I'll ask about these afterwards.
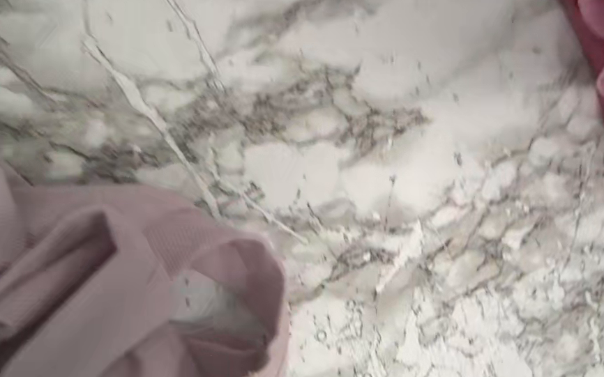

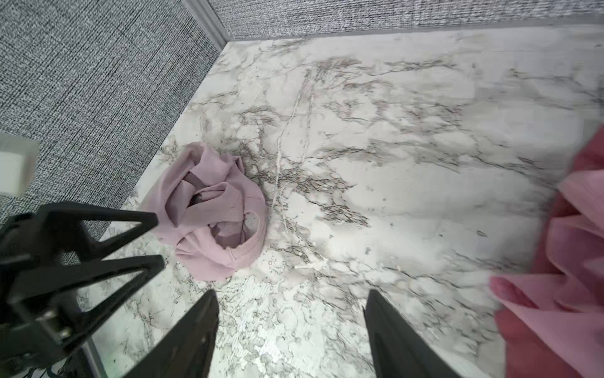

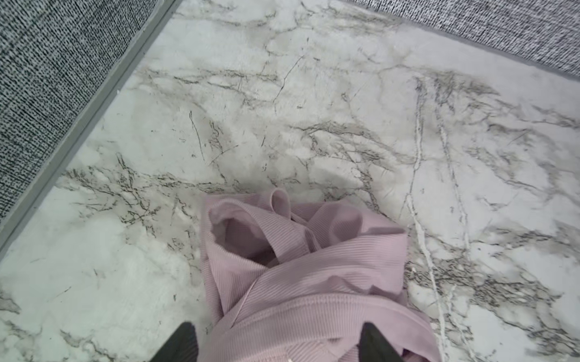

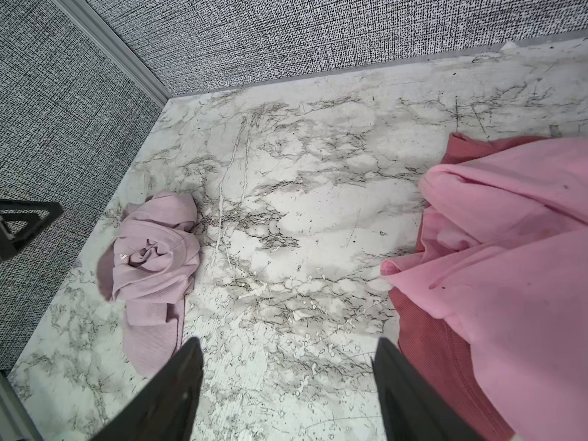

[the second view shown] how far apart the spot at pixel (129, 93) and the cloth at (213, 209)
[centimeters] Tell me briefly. 43.6 centimetres or so.
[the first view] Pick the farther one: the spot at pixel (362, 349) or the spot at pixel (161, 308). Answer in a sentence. The more distant is the spot at pixel (362, 349).
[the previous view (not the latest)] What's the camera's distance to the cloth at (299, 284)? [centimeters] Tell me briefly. 18.4 centimetres from the camera.
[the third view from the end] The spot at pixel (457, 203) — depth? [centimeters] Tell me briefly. About 24.0 centimetres.
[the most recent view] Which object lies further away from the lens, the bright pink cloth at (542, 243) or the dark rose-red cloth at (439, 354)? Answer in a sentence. The dark rose-red cloth is further away.
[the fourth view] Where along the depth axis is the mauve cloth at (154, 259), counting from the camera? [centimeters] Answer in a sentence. It's about 38.5 centimetres away.
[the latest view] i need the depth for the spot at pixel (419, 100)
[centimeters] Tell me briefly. Close to 36.2 centimetres.
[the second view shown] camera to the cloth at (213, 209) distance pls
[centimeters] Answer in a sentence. It's 31.9 centimetres away.
